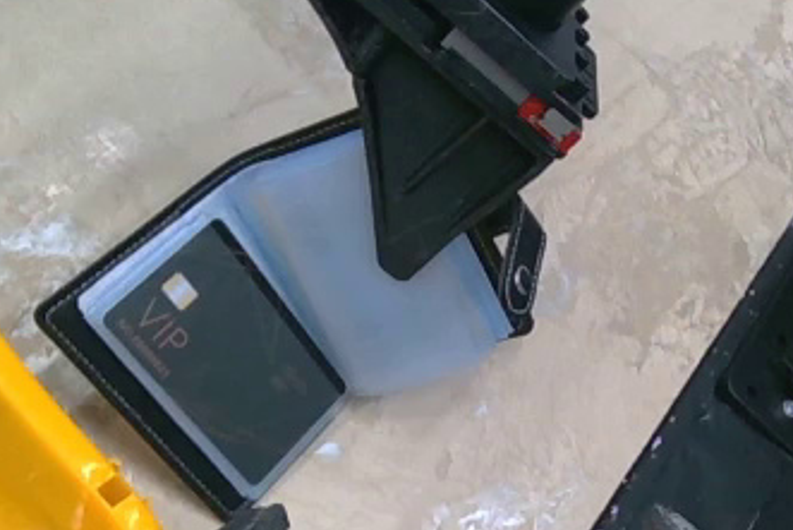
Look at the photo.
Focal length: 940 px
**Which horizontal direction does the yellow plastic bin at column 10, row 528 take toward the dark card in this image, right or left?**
Right.

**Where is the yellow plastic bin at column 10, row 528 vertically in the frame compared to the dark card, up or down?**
Down.

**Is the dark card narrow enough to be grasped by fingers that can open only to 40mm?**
No.

